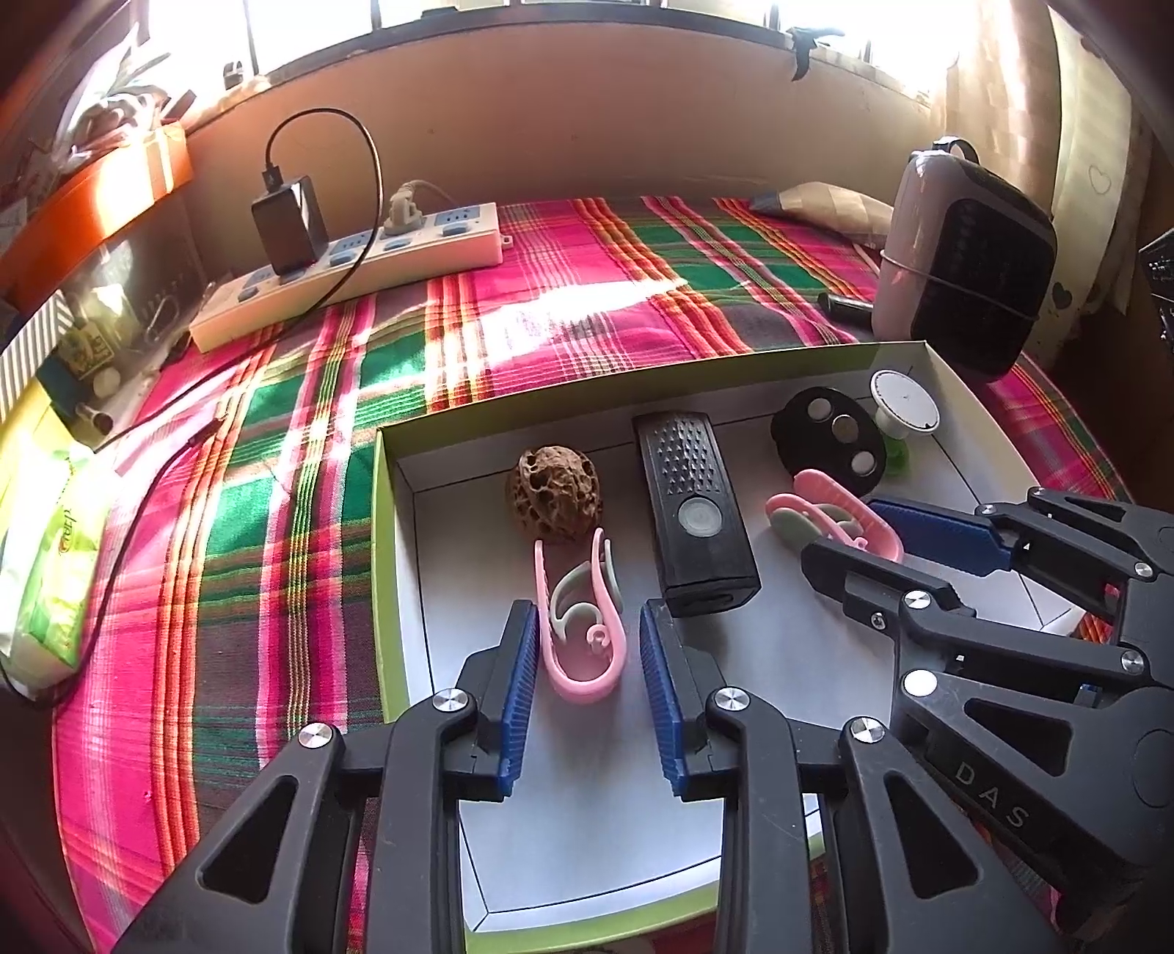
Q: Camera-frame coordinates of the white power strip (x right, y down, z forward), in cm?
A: (-8.3, -16.8, 25.2)
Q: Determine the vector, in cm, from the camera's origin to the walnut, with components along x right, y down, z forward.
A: (-1.0, -0.3, 12.9)
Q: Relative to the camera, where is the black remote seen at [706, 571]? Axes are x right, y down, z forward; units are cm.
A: (3.2, 1.9, 11.7)
